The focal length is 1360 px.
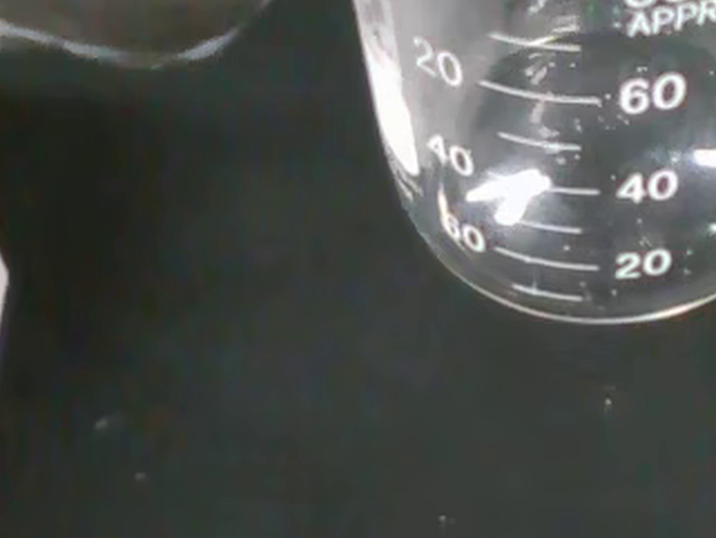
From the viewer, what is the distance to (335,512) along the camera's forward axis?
0.887 feet

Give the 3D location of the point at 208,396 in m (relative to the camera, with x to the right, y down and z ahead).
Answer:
(-0.031, 0.027, 0.284)

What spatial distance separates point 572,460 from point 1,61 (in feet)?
0.540

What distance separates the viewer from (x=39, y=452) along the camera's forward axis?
0.908ft

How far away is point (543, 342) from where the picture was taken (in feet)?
0.957

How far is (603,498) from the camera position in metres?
0.272

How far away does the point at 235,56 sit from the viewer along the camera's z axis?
33.4 centimetres

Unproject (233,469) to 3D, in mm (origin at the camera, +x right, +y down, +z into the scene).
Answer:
(-25, 41, 275)

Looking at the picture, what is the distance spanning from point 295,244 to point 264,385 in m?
0.036

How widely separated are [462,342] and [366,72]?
0.077m

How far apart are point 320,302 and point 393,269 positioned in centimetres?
1.8

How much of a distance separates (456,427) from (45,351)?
0.288 ft

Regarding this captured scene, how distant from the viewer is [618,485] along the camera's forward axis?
10.79 inches

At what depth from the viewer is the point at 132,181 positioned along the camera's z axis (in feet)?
1.027

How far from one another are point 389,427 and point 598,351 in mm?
49

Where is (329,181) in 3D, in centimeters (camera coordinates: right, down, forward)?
(-0.7, -2.0, 31.4)

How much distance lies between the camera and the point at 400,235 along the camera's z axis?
30.6 cm

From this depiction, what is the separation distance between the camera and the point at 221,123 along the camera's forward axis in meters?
0.323
